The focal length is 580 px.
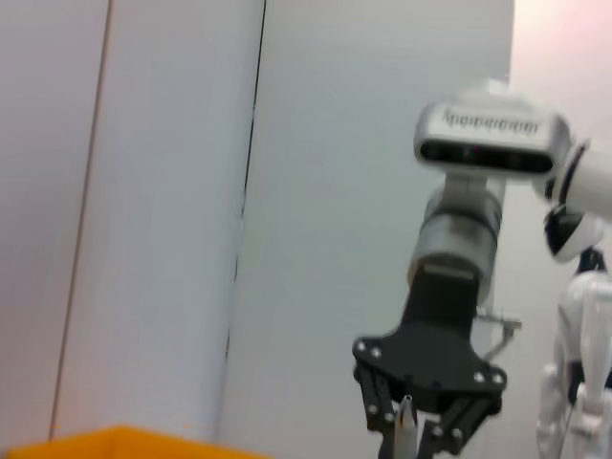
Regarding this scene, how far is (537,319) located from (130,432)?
215.0 centimetres

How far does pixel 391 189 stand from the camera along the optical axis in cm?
90.5

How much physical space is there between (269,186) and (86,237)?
41.6cm

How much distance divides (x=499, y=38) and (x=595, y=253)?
4.245 feet

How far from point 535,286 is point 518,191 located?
1.359 ft

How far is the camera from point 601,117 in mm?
2607

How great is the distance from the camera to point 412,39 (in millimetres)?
927

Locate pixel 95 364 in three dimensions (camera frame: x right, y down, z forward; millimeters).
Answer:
(-216, 141, 621)

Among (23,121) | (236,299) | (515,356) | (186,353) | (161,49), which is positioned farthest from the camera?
(515,356)

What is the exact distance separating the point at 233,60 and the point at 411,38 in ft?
0.93

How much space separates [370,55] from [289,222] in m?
0.30

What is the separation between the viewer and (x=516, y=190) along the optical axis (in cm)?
254.0

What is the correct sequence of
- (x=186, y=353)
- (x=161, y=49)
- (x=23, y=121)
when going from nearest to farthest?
1. (x=23, y=121)
2. (x=161, y=49)
3. (x=186, y=353)

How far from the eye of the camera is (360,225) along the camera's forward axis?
0.91m

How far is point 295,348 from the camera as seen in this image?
0.91 meters

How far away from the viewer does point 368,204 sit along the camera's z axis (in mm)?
912

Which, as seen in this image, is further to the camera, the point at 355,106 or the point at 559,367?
the point at 559,367

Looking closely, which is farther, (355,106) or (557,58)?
(557,58)

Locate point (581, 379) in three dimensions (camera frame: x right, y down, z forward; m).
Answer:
(0.892, 0.467, 1.863)

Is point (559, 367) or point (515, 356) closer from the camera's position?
point (559, 367)

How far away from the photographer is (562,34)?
2.75 meters

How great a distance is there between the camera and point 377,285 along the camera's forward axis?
2.918 ft

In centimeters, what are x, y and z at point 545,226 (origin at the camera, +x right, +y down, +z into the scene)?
(83.6, -1.9, 200.2)
